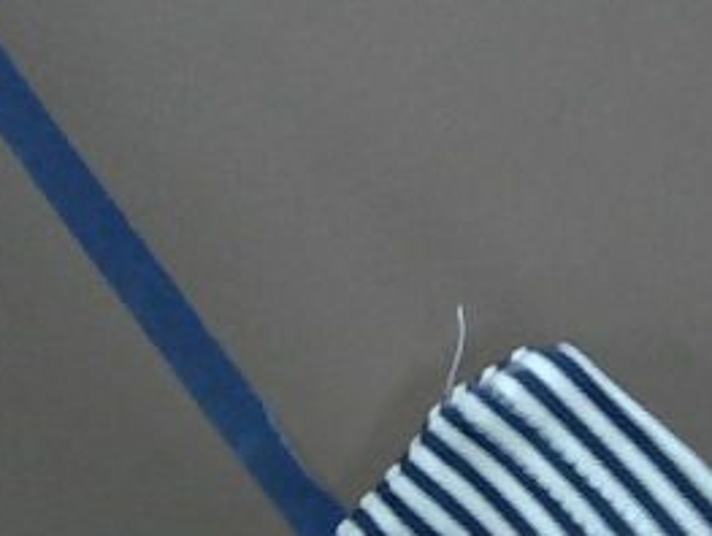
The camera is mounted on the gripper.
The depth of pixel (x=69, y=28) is 0.237 metres.
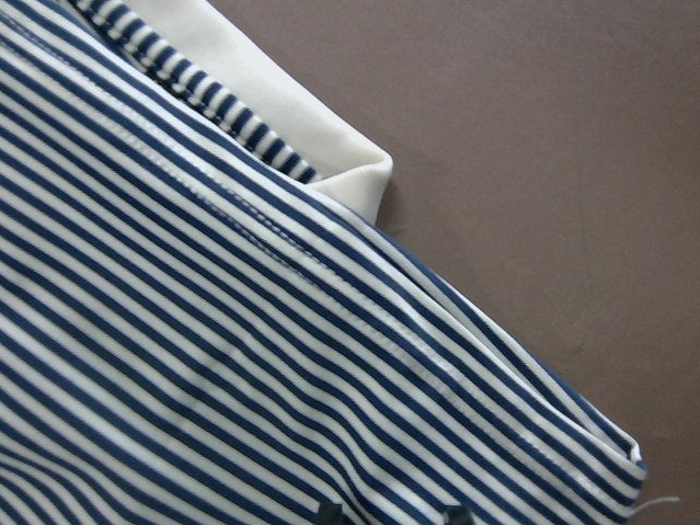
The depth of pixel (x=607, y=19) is 0.181 metres.
